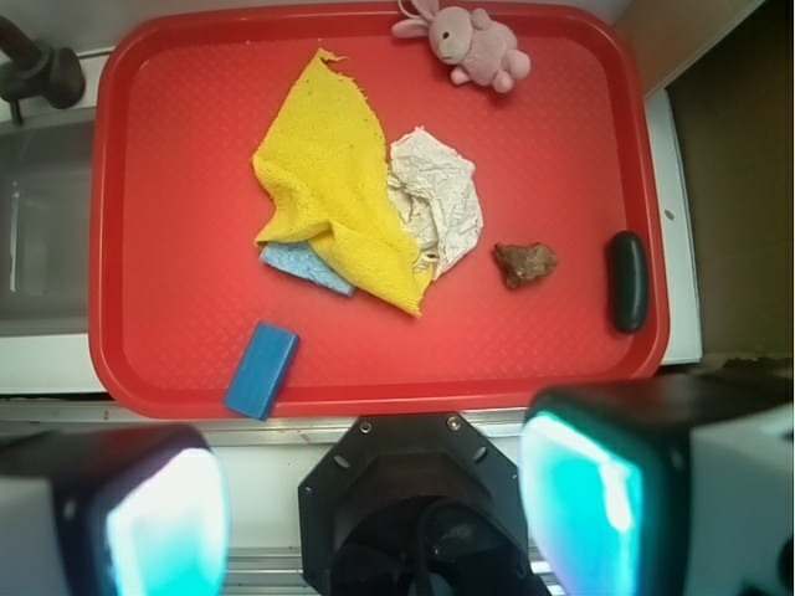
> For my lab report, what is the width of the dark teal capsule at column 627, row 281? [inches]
1 in
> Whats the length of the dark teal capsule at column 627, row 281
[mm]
75 mm
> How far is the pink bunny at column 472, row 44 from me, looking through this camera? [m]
0.30 m
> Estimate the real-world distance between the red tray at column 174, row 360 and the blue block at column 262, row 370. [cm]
7 cm
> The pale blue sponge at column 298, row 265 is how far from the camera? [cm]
29 cm
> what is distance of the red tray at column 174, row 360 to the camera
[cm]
29 cm
